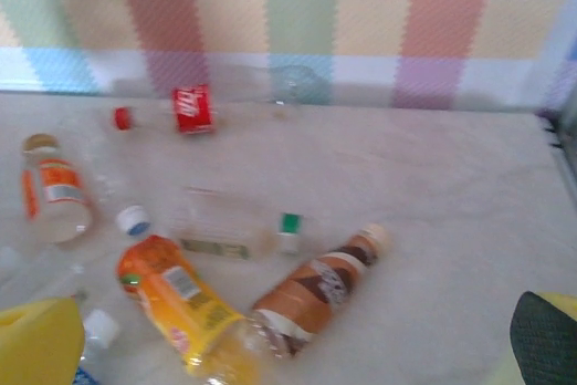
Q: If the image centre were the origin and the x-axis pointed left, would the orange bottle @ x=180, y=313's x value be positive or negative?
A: positive
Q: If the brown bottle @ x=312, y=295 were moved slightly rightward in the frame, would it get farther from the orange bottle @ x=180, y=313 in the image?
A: yes
